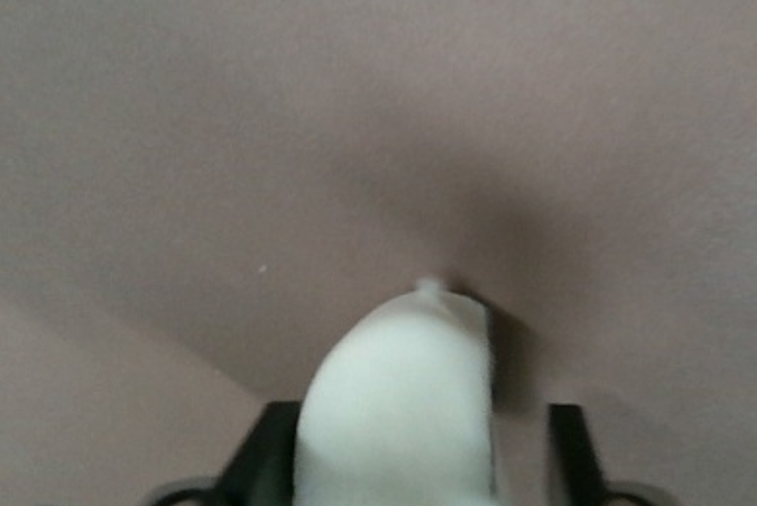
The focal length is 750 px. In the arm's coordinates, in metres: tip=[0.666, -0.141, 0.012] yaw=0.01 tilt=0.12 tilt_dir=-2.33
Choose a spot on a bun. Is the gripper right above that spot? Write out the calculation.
Bun: pixel (407, 479)
Going straight down, the gripper lands at: (421, 470)
Gap right in the image: about 0.002 m
Gap up in the image: about 0.015 m
Image right, in the arm's axes = (cos(yaw), sin(yaw)) = (cos(0.01), sin(0.01)) = (1.000, 0.010)
Image up, in the arm's axes = (-sin(yaw), cos(yaw)) = (-0.010, 1.000)
Move = gap right * image right + gap up * image up = 0.002 * (1.000, 0.010) + 0.015 * (-0.010, 1.000) = (0.002, 0.015) m
New position = tip + move = (0.666, -0.141) + (0.002, 0.015) = (0.668, -0.126) m
Distance to move = sqrt(0.002^2 + 0.015^2) = 0.015 m
Lined up (within 0.02 m)? 0.015 < 0.02, so yes
